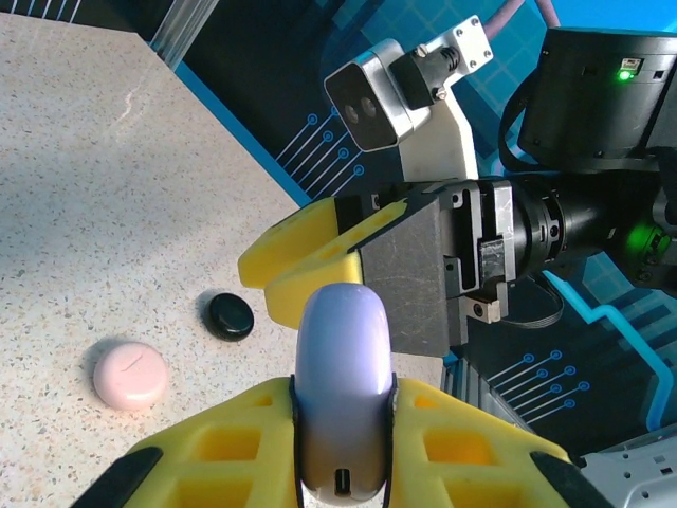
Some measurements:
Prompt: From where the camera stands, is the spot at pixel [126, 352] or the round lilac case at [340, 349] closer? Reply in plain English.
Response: In the comparison between the spot at pixel [126, 352] and the round lilac case at [340, 349], the closer to the camera is the round lilac case at [340, 349].

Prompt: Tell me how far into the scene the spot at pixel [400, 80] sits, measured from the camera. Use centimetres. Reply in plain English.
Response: The camera is separated from the spot at pixel [400, 80] by 17.6 cm.

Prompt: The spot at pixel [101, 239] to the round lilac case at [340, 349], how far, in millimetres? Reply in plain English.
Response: The straight-line distance between the spot at pixel [101, 239] and the round lilac case at [340, 349] is 350 mm.

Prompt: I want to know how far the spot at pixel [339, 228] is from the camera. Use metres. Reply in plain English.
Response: The depth of the spot at pixel [339, 228] is 0.220 m.

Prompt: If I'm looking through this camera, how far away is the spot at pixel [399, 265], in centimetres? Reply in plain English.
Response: The spot at pixel [399, 265] has a depth from the camera of 14.3 cm.

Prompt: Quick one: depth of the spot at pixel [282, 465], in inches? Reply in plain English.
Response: The range from the camera to the spot at pixel [282, 465] is 2.3 in.

